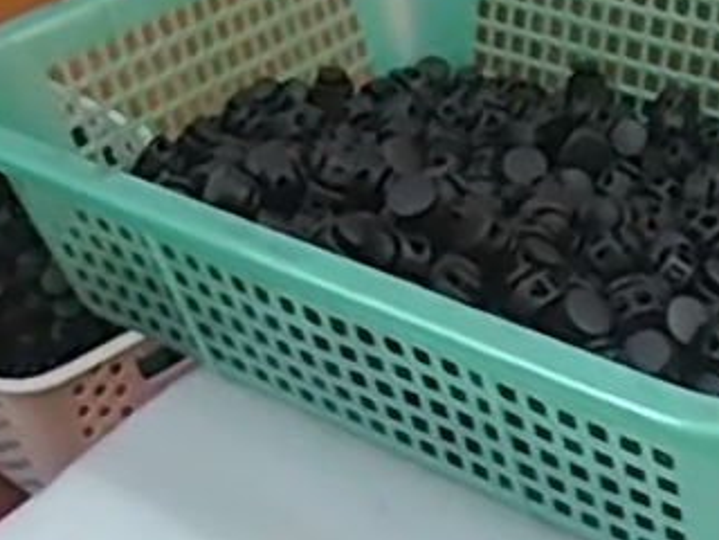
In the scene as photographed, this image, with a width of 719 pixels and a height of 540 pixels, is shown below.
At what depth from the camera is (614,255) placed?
17.82 inches

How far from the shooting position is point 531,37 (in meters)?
0.686

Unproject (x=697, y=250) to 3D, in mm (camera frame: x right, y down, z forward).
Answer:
(115, -7, 468)

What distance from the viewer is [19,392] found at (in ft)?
2.404

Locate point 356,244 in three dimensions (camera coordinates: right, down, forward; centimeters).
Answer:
(0.0, -0.8, 46.6)

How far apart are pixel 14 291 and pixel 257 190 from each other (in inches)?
14.23

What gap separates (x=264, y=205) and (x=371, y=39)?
21.3 centimetres

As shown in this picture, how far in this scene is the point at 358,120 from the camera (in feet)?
1.998

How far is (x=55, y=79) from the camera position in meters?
0.588

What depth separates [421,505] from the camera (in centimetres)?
46.0

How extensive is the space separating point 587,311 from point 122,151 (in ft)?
0.833

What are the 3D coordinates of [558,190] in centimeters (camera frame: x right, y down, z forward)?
(7.0, -2.8, 49.2)

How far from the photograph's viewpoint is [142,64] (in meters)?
0.616

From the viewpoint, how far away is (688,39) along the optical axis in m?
0.628

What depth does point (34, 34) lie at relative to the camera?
58.1 centimetres
